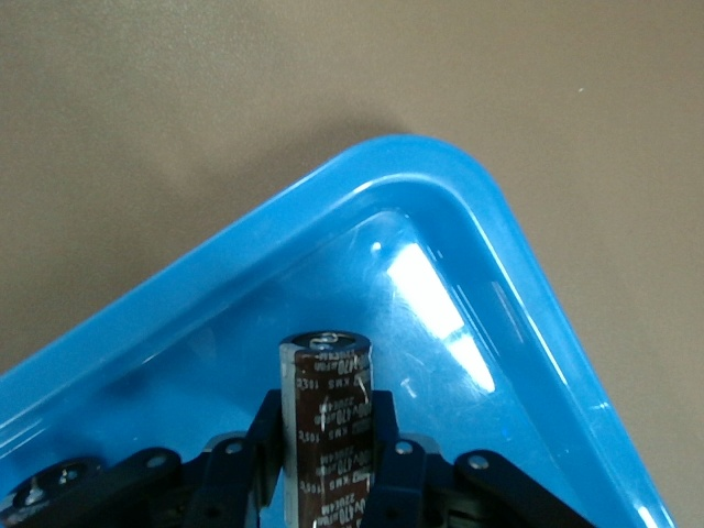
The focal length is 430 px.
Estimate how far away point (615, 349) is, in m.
0.184
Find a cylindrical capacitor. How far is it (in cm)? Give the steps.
Location: (326, 367)
Opposite edges: (283, 430), (370, 428)
Span in the image = √((370 − 283)² + (430 − 428)²) = 87 px
Real span ≈ 2.7 cm
Depth = focal length × real span / span in the image = 430 × 2.7 / 87 = 13.3 cm
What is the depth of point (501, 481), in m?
0.102
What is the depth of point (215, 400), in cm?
16.1
